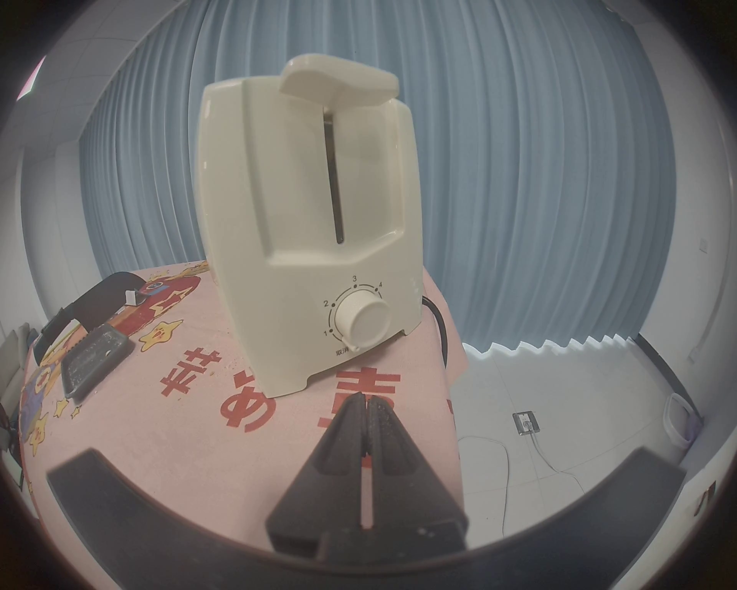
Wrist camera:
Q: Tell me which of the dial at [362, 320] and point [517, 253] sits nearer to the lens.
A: The dial at [362, 320].
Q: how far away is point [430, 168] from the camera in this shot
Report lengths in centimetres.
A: 69.5 cm.
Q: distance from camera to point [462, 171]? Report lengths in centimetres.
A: 68.5 cm.
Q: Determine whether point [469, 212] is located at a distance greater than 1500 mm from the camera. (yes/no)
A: No.
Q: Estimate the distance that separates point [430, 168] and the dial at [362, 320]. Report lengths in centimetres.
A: 82.6 cm.
